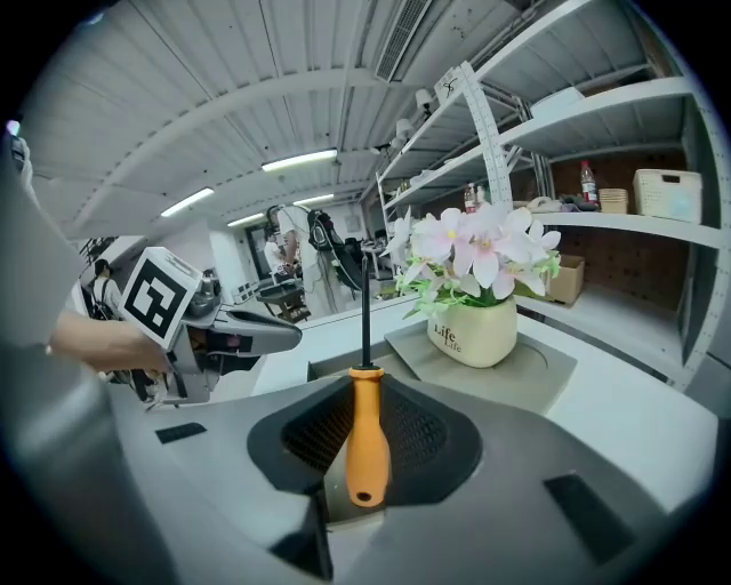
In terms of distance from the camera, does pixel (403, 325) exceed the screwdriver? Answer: yes
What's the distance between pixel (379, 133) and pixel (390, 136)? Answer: about 0.9 ft
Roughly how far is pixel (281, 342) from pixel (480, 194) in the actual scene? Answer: about 4.3 ft
